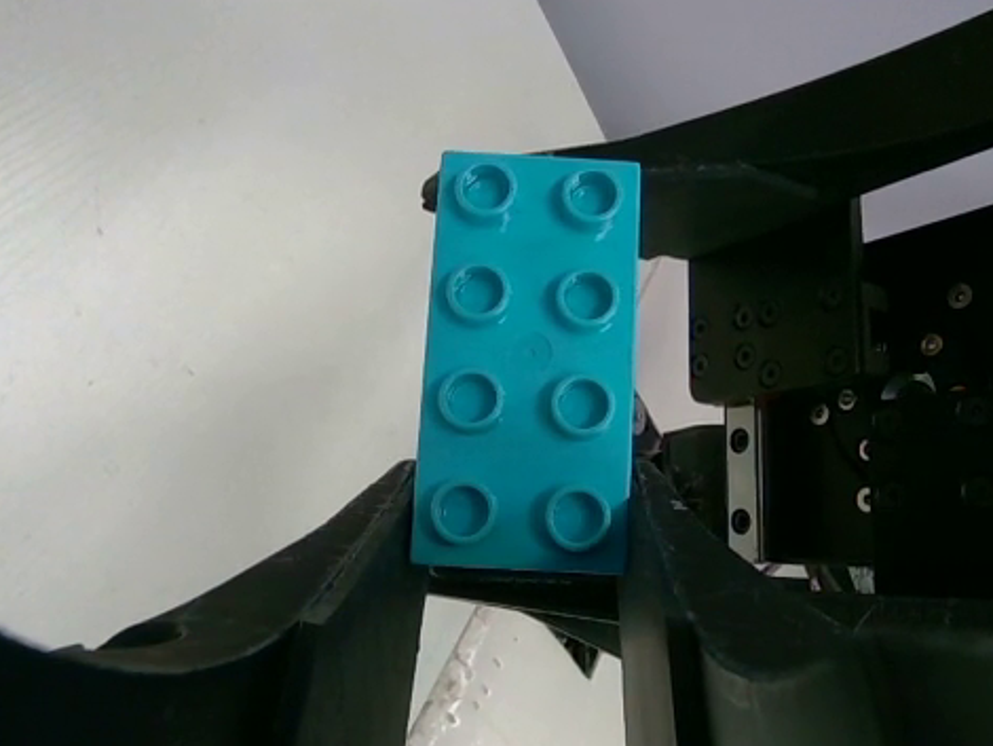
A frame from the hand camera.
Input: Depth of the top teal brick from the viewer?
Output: 12.7cm.
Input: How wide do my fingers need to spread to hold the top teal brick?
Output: 3.1cm.
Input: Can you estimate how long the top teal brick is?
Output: 6.4cm.
